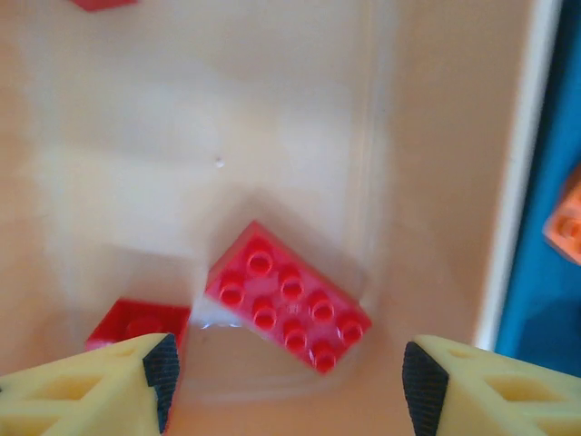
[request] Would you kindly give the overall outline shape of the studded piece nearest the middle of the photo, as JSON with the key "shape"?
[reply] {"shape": "rectangle"}
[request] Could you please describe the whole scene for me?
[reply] The view looks down into a pale, light-coloured container holding some red toy pieces, with a blue area and an orange piece outside it on the right. Two yellowish gripper fingers with dark tips reach in from the bottom corners.
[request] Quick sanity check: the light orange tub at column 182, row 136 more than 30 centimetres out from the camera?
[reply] No
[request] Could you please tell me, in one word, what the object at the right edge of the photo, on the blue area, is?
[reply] Brick
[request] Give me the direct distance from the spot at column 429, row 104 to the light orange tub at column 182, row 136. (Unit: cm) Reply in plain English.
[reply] Approximately 9.0 centimetres.
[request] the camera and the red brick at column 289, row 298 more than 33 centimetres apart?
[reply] No
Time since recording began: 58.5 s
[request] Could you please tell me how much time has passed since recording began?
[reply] 58.5 seconds
